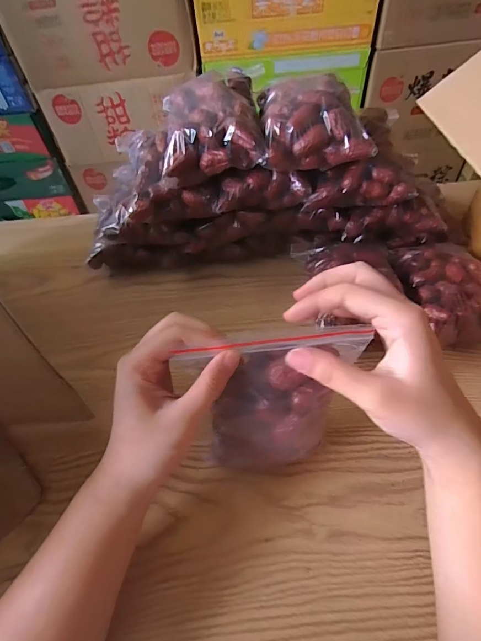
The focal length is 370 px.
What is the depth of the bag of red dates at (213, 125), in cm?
40.9
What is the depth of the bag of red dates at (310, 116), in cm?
39.2
